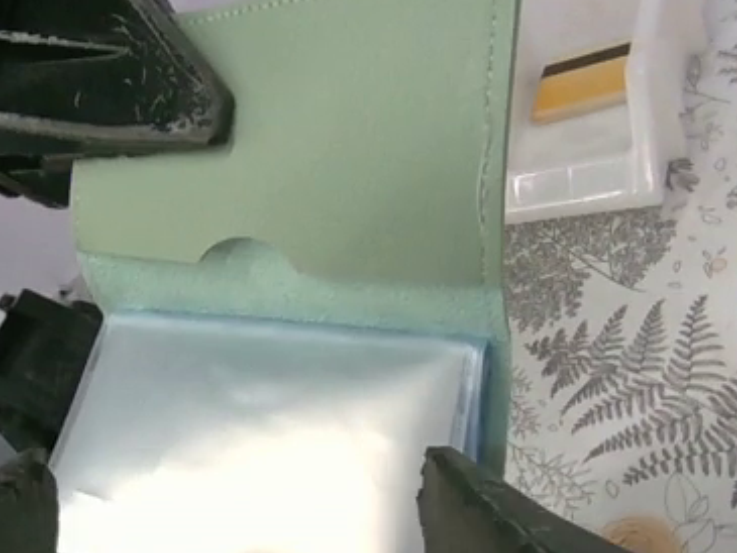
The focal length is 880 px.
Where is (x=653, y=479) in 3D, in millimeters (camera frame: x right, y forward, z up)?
(122, 394, -89)

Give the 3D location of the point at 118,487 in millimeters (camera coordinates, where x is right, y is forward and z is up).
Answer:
(-59, 195, -49)

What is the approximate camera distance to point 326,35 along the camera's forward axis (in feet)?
0.584

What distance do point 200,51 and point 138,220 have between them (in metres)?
0.040

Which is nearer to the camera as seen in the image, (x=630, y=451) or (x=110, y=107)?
(x=110, y=107)

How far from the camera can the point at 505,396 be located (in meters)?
0.197

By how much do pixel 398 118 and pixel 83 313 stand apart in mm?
367

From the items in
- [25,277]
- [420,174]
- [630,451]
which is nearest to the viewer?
[420,174]

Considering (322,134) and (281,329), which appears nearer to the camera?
(322,134)

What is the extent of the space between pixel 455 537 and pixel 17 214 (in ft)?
2.368

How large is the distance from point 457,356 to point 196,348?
0.202ft

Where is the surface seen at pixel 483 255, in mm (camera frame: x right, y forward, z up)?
(21, 174, 4)

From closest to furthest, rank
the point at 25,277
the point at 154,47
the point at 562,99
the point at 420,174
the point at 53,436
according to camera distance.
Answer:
the point at 420,174 → the point at 154,47 → the point at 53,436 → the point at 562,99 → the point at 25,277

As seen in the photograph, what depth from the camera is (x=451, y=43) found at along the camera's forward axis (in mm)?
166

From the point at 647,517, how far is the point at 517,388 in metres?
0.101

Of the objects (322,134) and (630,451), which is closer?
(322,134)

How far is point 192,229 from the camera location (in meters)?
0.193

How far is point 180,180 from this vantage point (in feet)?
0.630

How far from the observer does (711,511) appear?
14.68 inches

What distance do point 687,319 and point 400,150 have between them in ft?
1.016

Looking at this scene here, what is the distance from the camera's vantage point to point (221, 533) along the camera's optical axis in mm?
186

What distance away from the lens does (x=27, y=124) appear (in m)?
0.192

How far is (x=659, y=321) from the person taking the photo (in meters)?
0.449
